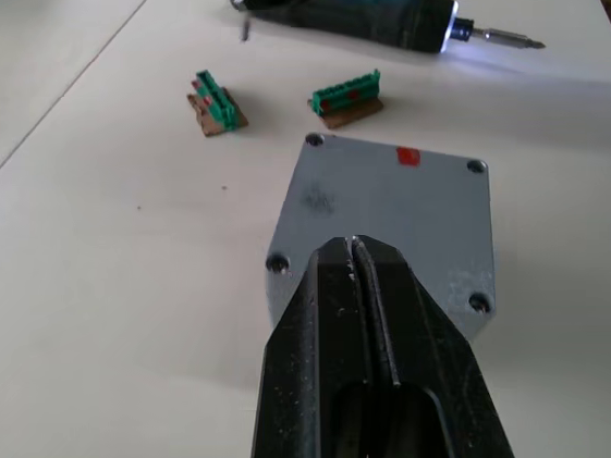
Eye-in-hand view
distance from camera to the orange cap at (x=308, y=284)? No orange cap in view, so I can't say.
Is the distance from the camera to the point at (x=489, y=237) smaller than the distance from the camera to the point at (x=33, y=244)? yes
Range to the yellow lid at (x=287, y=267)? I'd need a view that shows the yellow lid, and this one doesn't.
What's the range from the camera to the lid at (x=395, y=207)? about 6.5 inches
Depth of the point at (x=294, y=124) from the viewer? about 10.7 inches
